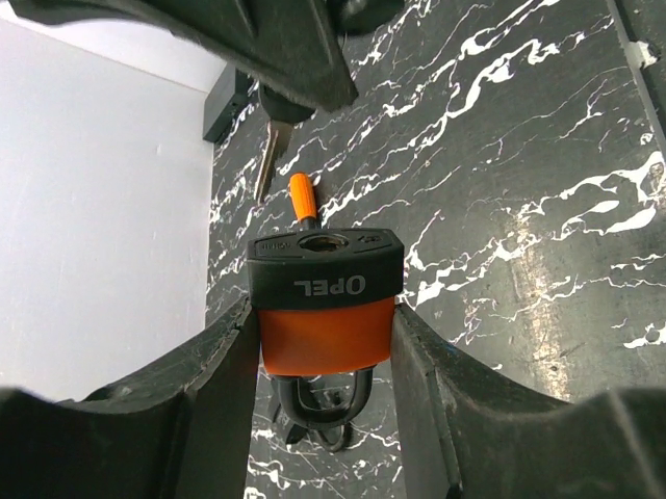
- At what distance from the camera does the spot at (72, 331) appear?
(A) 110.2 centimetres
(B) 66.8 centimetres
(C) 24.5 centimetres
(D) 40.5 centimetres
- B
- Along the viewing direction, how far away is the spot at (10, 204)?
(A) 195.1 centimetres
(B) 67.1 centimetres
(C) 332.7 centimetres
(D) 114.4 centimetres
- B
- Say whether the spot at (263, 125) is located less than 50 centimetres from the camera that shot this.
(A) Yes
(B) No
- B
